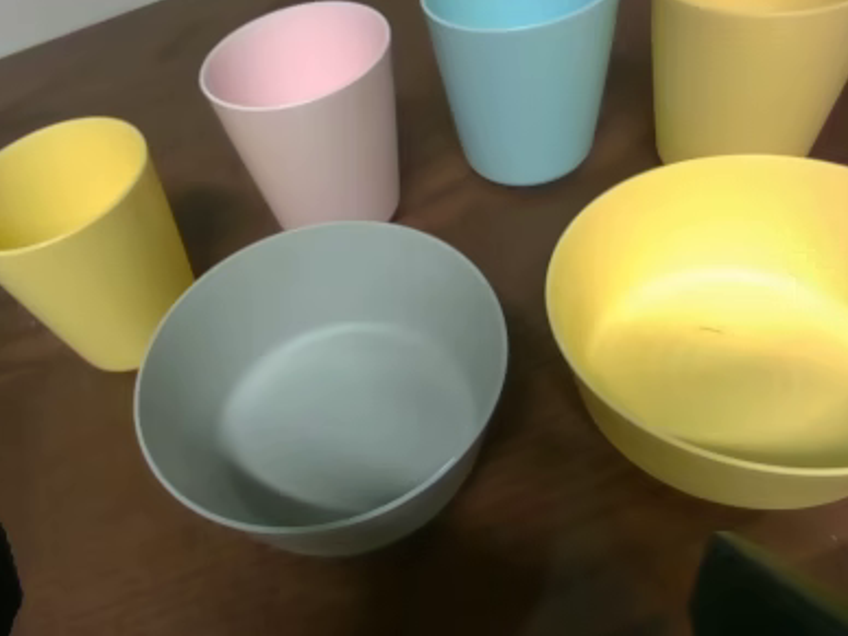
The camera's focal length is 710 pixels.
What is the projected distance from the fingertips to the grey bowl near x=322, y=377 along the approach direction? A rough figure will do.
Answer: 17 cm.
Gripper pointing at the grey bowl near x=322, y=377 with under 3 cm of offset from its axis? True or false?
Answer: false
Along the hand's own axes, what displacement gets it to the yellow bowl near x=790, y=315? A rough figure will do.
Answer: Shift 15 cm to the right, 3 cm down and 15 cm forward.
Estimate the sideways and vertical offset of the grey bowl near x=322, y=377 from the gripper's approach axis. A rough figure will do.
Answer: The sideways and vertical offset from the gripper's axis to the grey bowl near x=322, y=377 is 1 cm to the left and 6 cm down.
